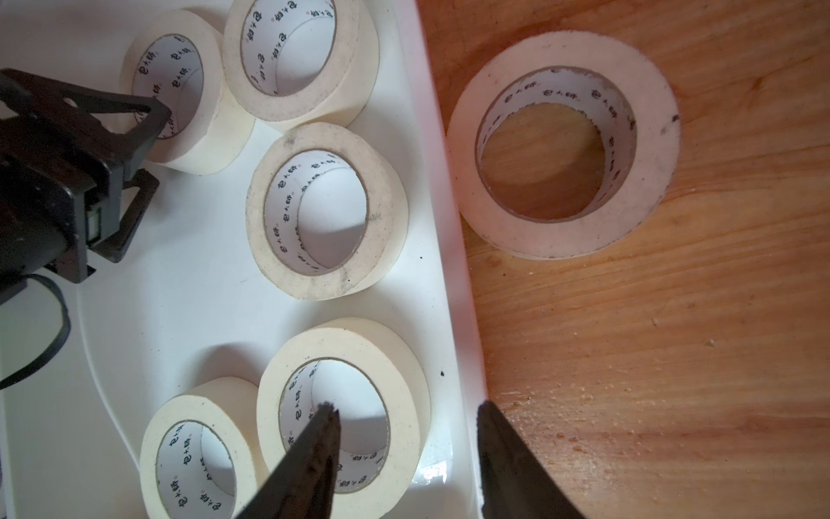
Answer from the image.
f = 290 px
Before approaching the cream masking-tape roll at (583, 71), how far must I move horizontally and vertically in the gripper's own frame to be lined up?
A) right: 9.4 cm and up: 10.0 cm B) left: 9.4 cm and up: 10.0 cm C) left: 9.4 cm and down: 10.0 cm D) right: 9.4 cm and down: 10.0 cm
A) right: 9.4 cm and up: 10.0 cm
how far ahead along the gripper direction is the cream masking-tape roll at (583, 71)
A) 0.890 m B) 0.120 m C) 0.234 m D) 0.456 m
B) 0.120 m
